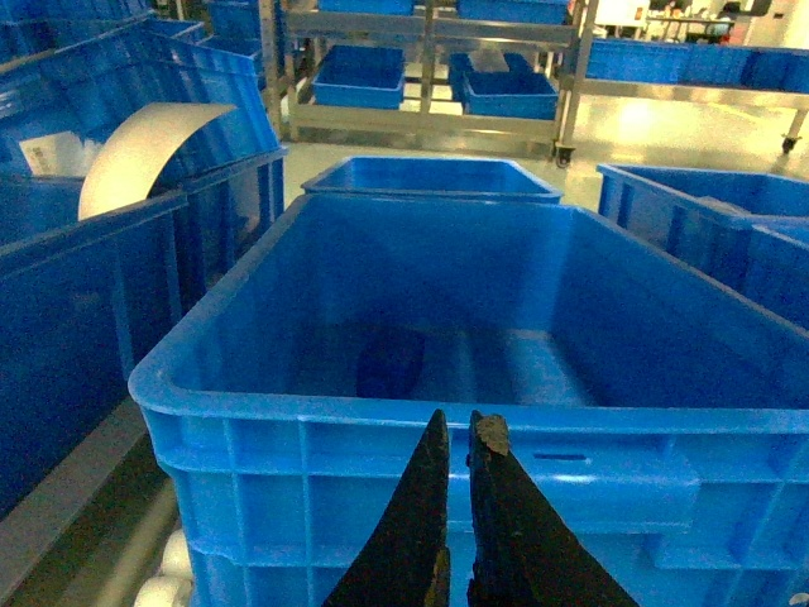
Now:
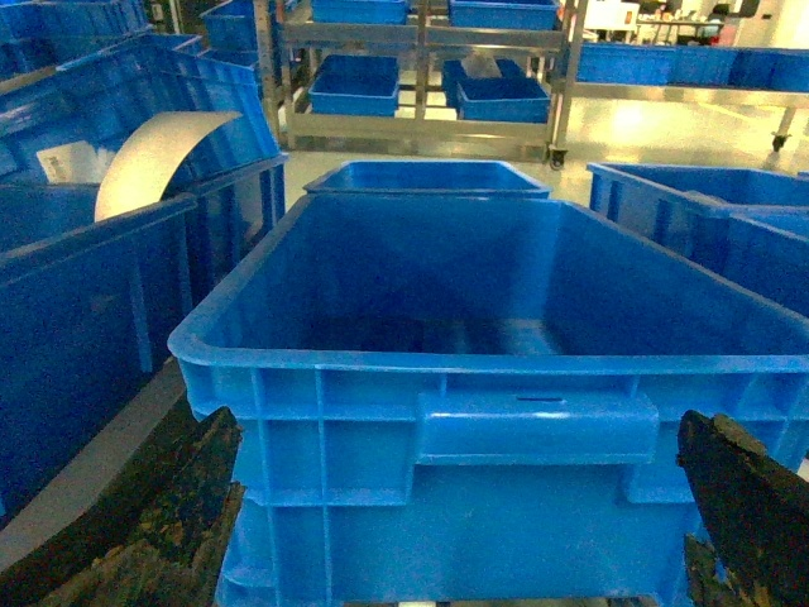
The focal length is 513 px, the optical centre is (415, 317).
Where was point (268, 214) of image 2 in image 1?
[266, 210]
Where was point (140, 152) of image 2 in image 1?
[127, 146]
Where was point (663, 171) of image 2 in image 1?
[675, 174]
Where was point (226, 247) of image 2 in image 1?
[220, 245]
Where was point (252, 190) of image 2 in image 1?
[248, 185]
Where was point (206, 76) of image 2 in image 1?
[202, 65]
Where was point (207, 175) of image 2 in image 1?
[200, 170]
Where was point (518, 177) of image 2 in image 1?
[527, 179]
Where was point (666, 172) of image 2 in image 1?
[679, 176]
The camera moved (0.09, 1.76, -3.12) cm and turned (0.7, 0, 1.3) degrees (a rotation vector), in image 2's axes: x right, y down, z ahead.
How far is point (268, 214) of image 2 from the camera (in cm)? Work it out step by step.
In image 1: (266, 210)
Lens distortion: small
Without the rotation = (266, 210) rotated by (-0.7, 0, -1.3) degrees = (264, 220)
Shift in y = 220 − 214 = 6 px, too small to triangulate
Depth by eye ≈ 92.4 cm
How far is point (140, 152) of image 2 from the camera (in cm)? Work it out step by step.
In image 1: (127, 146)
Lens distortion: small
Without the rotation = (127, 146) rotated by (-0.7, 0, -1.3) degrees = (124, 159)
Shift in x = 124 − 140 = -16 px
Pixels from centre = 124 − 415 = -291 px
Depth = (focal length × move right − pixels from centre × move ahead) / shift = (513 × 0.09 − (-291) × (-3.12)) / (-16) = (46.17 − 907.92) / (-16) = -861.75 / (-16) = 53.9 cm
